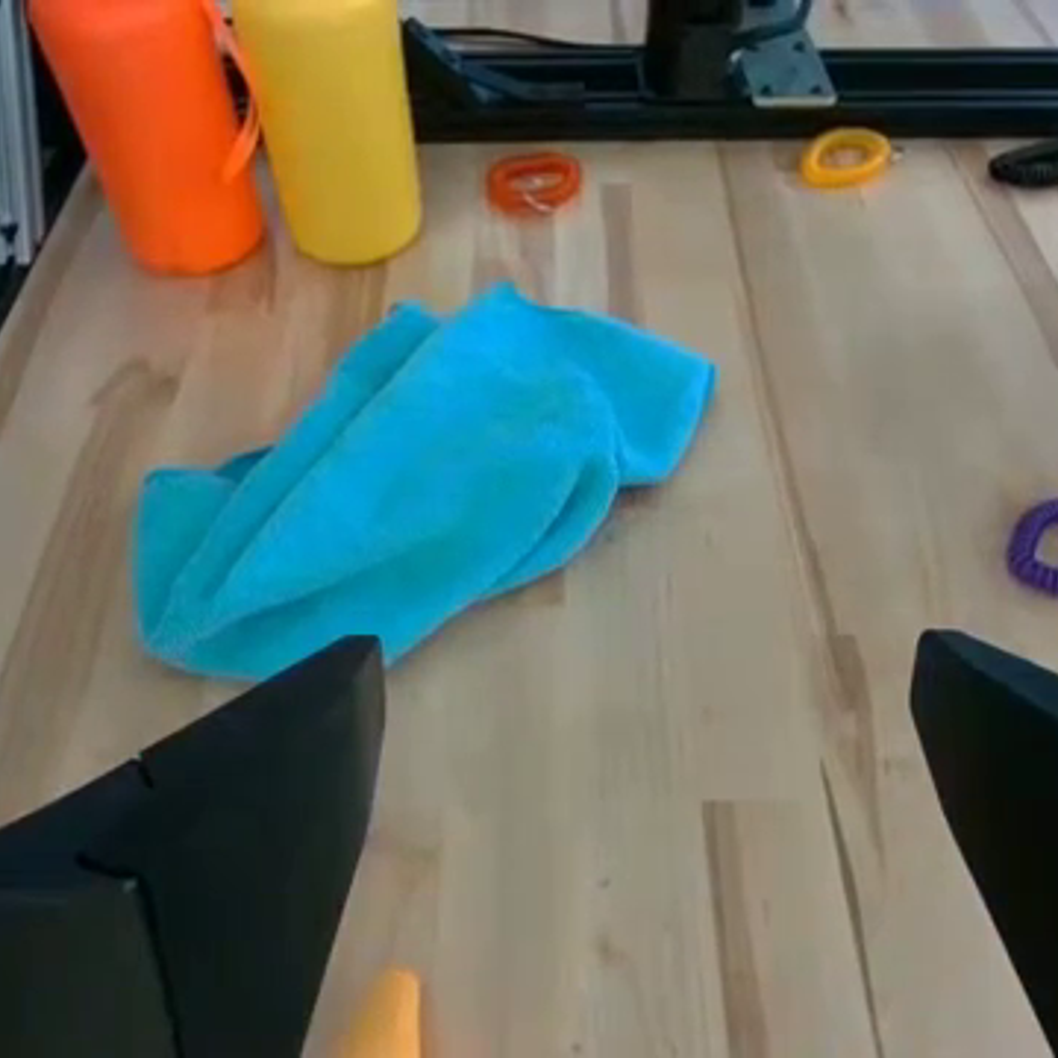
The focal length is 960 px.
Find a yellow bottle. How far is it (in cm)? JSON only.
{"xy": [321, 45], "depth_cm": 40.9}
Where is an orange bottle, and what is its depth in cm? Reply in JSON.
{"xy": [130, 48], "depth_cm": 39.9}
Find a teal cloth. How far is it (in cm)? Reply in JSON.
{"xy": [504, 409], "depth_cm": 37.9}
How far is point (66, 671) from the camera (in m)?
0.354
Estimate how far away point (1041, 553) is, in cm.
39.0
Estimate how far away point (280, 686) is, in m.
0.091
